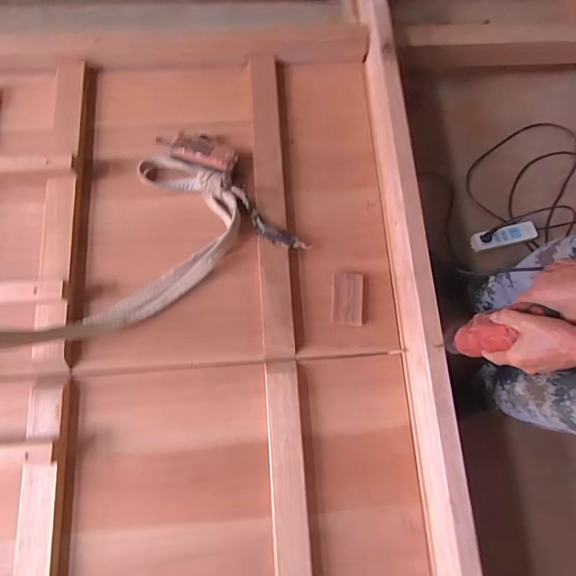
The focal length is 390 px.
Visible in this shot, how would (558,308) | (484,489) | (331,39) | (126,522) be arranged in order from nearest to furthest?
(558,308) < (126,522) < (484,489) < (331,39)

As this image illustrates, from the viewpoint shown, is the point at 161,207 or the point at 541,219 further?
the point at 541,219

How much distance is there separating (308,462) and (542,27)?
1.49 m

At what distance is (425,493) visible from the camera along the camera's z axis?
33.30 inches

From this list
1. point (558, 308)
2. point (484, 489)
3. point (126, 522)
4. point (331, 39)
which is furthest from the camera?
point (331, 39)

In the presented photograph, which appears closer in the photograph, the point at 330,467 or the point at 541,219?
the point at 330,467

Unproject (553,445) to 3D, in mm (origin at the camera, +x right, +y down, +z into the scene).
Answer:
(682, 405, 1012)

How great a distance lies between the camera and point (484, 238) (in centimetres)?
116.0

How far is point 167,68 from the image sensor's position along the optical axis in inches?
45.29

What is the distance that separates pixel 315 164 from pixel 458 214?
1.591 feet

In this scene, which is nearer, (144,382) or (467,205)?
(144,382)

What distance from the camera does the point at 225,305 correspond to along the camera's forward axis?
95.8 centimetres

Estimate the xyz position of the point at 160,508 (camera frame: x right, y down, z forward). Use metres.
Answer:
(-0.276, 0.475, 0.849)

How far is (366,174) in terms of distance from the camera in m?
1.06

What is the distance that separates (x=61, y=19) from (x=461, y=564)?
204.4 centimetres

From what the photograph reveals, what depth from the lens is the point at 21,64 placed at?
1.08 meters

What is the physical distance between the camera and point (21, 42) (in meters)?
1.02

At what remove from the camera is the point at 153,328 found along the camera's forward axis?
3.093ft

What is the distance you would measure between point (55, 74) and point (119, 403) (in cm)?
94.0

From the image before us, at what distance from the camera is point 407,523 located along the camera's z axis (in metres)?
0.84

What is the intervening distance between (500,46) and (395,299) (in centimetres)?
93.9

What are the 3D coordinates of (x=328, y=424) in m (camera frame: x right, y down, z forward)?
(0.095, 0.318, 0.919)

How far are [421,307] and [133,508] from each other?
0.75 meters
